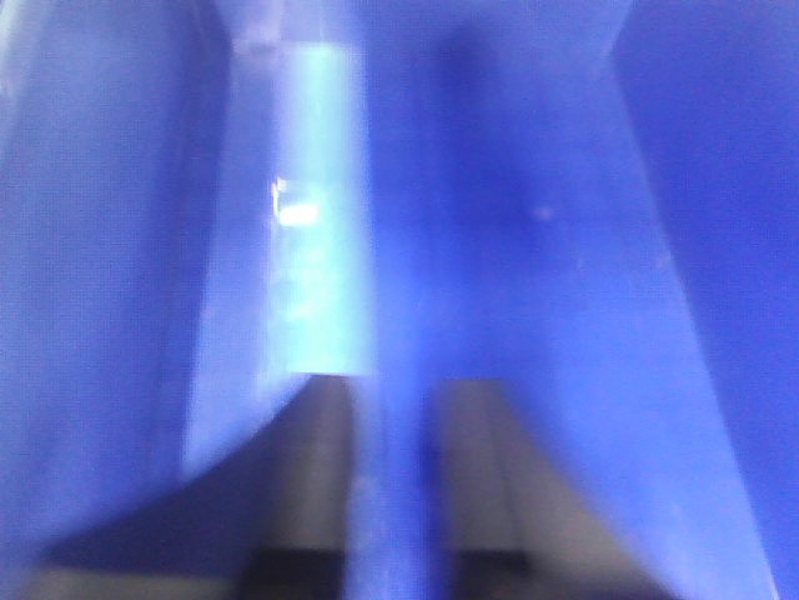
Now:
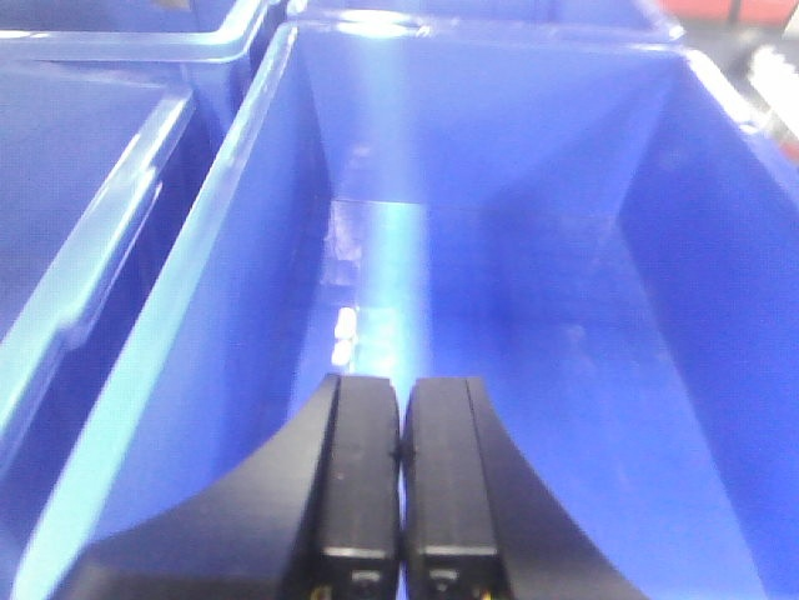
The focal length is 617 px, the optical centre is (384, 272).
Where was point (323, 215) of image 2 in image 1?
[222, 74]
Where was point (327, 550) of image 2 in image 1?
out of view
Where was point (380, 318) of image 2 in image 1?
[305, 234]
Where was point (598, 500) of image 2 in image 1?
[587, 470]
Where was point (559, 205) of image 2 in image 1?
[538, 40]
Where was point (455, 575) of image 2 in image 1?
moved
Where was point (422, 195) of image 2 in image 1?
[354, 33]
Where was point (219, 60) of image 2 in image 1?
out of view
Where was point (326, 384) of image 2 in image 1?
moved
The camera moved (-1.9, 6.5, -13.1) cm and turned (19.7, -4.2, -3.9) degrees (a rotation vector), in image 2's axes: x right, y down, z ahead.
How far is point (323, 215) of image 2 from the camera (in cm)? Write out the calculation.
Same point in image 1: (222, 74)
Lens distortion: small
With the camera's turn undone = (222, 74) rotated by (-19.7, 4.2, 3.9) degrees = (282, 286)
Disparity in y = 286 - 215 = 71 px
Pixels from centre = 286 - 272 = 14 px
Depth = (focal length * move down - pixels from centre * move ahead) / disparity = (617 * 6.5 - 14 * (-13.1)) / 71 = (4010.5 - (-183.4)) / 71 = 4193.9 / 71 = 59.1 cm
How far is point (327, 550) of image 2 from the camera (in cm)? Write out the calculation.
Same point in image 1: out of view, so can't triangulate
Estimated depth: about 8.0 cm
